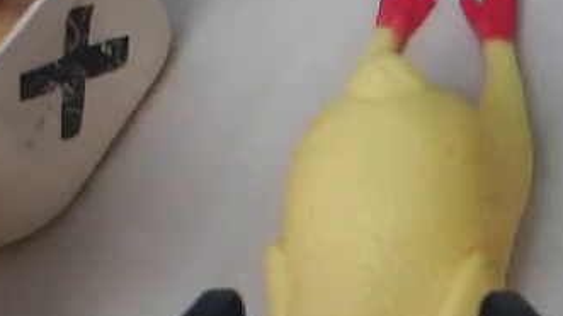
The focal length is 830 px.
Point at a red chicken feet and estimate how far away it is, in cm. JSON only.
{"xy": [490, 16], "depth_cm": 37.8}
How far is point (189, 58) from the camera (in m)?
0.410
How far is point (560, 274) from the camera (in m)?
0.309
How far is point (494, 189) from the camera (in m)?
0.285
